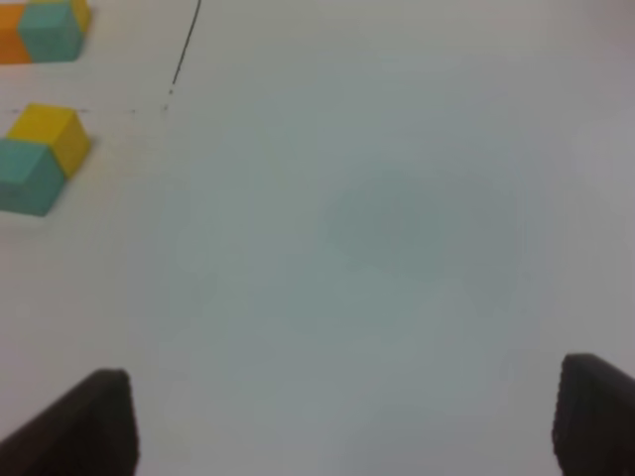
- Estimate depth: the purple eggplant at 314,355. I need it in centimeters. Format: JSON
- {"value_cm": null}
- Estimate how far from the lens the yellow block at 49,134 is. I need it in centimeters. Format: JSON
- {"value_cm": 43.9}
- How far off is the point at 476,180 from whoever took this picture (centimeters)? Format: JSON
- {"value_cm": 45.7}
